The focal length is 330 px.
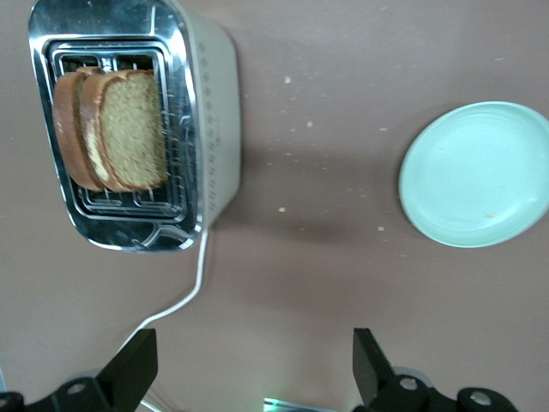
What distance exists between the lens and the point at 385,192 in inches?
18.84

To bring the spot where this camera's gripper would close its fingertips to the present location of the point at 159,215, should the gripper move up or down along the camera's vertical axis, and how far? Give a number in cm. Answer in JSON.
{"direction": "up", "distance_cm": 5.7}

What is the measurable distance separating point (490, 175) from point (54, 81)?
1.702 ft

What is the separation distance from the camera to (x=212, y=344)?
24.16 inches

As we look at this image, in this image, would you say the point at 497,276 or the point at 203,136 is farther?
the point at 497,276

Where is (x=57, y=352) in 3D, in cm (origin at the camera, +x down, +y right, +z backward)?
(29.1, -45.0, -67.2)

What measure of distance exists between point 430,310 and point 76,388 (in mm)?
542

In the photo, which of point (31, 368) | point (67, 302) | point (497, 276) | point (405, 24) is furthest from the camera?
point (31, 368)

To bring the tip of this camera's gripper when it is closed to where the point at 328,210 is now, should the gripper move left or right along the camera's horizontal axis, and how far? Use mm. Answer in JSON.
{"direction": "right", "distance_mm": 88}

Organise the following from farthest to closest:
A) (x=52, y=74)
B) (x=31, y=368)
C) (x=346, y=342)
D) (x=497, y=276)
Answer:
(x=31, y=368) → (x=346, y=342) → (x=497, y=276) → (x=52, y=74)

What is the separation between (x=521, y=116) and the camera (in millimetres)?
411

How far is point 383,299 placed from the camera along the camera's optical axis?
53.7cm

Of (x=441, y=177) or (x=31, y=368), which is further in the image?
(x=31, y=368)

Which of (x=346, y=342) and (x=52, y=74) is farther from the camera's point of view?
(x=346, y=342)

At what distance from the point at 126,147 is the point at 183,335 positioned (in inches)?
17.21

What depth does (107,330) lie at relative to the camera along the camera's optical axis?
24.96 inches

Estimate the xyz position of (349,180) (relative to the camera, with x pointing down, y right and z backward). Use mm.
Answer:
(-42, 104, -479)

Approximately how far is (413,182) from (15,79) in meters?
0.600

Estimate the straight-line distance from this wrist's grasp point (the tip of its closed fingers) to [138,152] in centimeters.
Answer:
21.4

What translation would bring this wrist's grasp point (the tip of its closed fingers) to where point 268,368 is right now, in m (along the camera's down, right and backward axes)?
(0.234, -0.007, -0.452)

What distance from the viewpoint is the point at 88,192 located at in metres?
0.334

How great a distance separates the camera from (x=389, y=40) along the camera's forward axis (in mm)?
414

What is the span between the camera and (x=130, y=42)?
279mm

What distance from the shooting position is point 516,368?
21.67 inches

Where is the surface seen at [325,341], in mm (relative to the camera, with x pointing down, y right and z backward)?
(230, 84, -579)

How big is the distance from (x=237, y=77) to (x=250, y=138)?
0.084 metres

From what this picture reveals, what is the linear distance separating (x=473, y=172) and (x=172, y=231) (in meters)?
0.396
